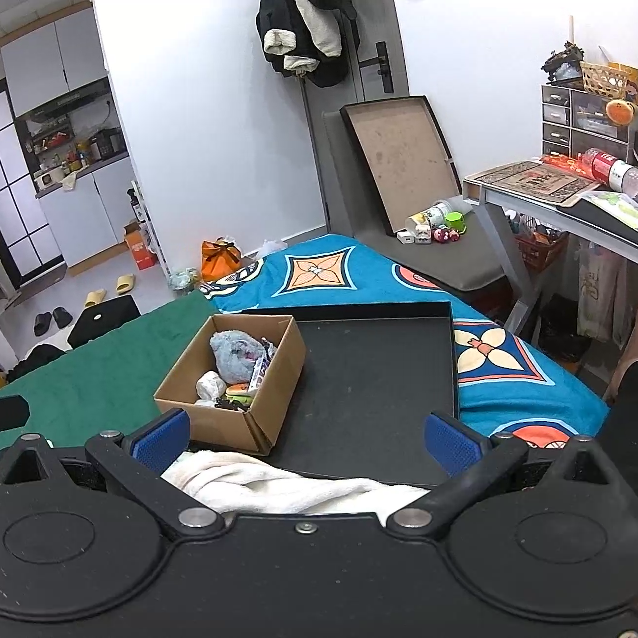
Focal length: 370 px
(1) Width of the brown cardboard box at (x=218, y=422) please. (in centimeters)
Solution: 17.5
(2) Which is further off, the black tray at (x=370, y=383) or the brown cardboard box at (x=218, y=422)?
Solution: black tray
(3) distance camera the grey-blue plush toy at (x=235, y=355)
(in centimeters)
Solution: 53.6
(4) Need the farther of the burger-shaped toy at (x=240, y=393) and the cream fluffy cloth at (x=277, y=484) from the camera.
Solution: burger-shaped toy
